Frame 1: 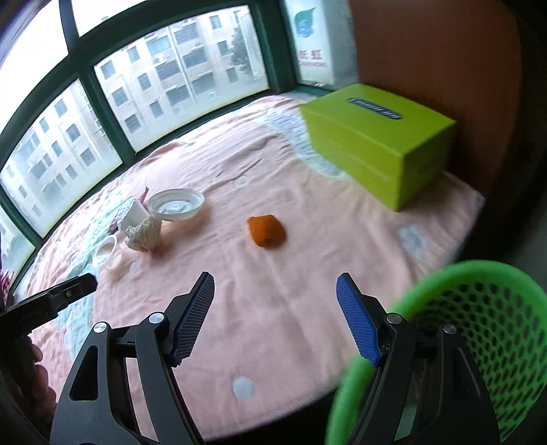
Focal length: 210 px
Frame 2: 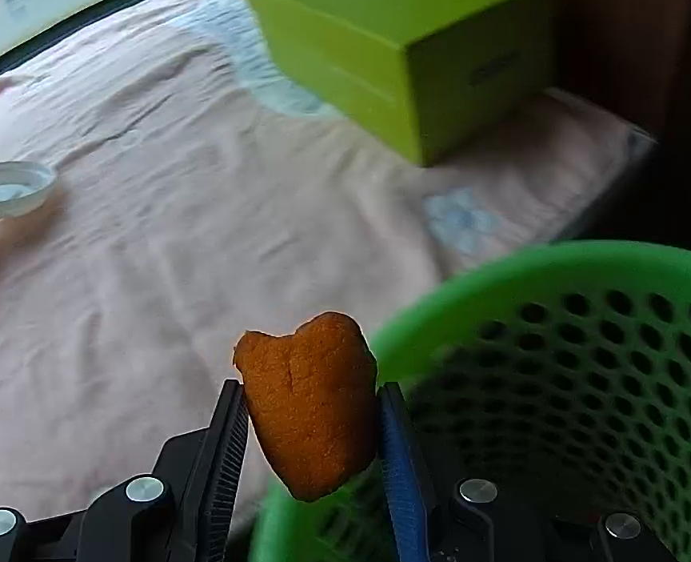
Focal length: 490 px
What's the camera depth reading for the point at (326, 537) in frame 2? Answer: 169 mm.
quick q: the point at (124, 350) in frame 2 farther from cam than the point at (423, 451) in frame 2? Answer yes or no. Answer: Yes.
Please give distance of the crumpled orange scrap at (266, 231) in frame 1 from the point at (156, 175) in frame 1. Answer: 386 mm.
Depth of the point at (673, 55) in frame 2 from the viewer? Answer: 250 mm.
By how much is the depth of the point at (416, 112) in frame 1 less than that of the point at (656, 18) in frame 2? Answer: 32 mm.
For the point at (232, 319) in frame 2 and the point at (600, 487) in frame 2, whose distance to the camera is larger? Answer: The point at (600, 487) in frame 2.
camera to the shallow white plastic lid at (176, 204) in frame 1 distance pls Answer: 320 mm.
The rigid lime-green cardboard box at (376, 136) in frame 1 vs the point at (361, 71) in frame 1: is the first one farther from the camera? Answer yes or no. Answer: No.
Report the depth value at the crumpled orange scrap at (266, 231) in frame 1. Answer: 244 mm.
